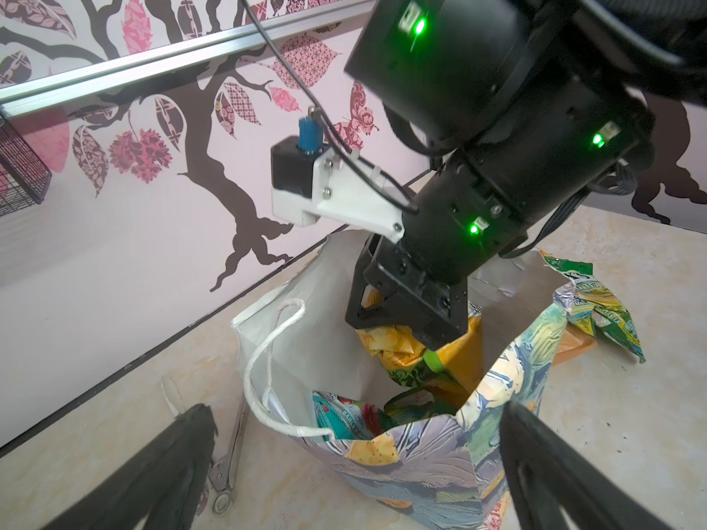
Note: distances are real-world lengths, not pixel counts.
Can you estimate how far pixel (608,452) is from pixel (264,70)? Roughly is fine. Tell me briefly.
About 29 in, straight-line.
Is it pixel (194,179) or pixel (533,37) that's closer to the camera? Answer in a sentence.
It looks like pixel (533,37) is nearer.
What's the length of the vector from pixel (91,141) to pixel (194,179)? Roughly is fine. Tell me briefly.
Just about 6 in.
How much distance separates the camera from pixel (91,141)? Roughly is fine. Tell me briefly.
Somewhere near 18 in.
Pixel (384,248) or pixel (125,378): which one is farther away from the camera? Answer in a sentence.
I think pixel (125,378).
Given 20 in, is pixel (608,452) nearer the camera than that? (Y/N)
Y
